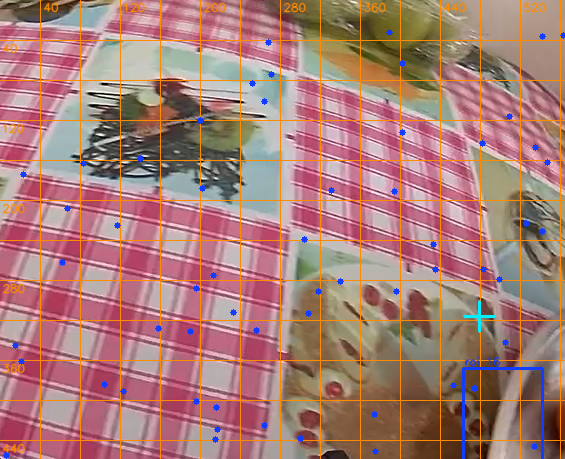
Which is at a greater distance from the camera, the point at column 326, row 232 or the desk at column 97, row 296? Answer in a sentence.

Of the two, the point at column 326, row 232 and the desk at column 97, row 296, the farther is the point at column 326, row 232.

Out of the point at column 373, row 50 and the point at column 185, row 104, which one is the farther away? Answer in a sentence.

When the point at column 373, row 50 and the point at column 185, row 104 are compared by camera distance, the farther is the point at column 373, row 50.

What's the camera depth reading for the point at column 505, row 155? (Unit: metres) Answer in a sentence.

The point at column 505, row 155 appears at a camera distance of 0.329 m.

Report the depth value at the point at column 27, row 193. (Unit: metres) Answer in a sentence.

The estimated depth of the point at column 27, row 193 from the camera is 0.188 m.

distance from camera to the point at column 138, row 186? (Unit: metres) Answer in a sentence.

Relative to the camera, the point at column 138, row 186 sits at a depth of 0.207 m.

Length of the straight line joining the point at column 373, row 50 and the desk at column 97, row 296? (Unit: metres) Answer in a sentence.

The real-world distance between the point at column 373, row 50 and the desk at column 97, row 296 is approximately 0.289 m.

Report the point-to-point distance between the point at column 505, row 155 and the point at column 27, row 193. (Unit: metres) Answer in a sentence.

Taking depth into account, the point at column 505, row 155 and the point at column 27, row 193 are 0.316 m apart.

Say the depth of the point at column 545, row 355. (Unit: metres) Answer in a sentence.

The depth of the point at column 545, row 355 is 0.199 m.

